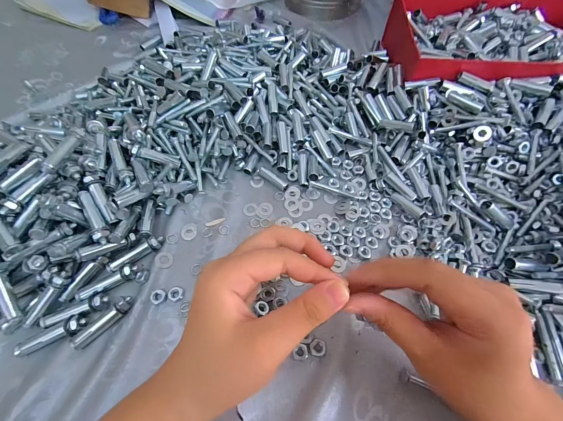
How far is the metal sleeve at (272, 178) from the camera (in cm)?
31.8
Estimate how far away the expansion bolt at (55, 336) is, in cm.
23.2
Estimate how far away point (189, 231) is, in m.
0.288
